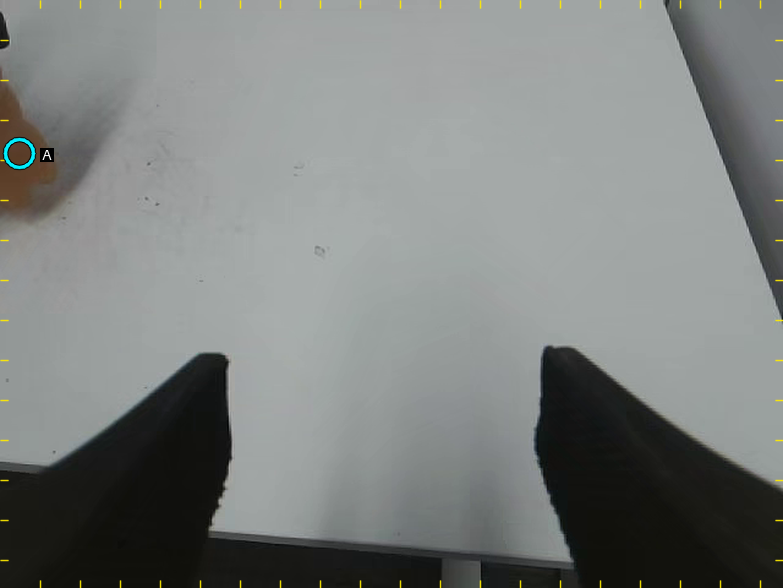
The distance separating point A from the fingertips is 14 inches.
